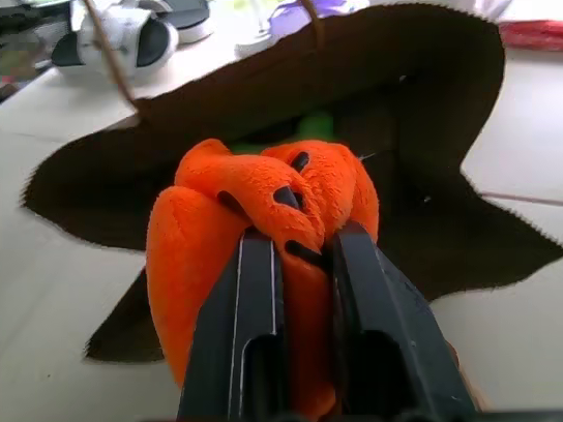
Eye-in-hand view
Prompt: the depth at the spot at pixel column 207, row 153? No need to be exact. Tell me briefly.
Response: Somewhere near 13 cm.

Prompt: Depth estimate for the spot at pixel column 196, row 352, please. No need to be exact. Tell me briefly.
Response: About 6 cm from the camera.

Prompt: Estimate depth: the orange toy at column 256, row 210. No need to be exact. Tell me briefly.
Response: 9 cm from the camera.

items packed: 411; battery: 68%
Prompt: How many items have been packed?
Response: 411 items

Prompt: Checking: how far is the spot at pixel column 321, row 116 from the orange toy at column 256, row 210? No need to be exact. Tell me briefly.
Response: ~10 cm

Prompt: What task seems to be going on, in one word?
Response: Grasping

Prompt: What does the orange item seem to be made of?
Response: It seems to be made of soft, fuzzy fabric.

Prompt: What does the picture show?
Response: A dark two-fingered gripper holds a soft orange item with black marks above an open dark brown bag on a pale surface, with a shoe and other items blurred behind.

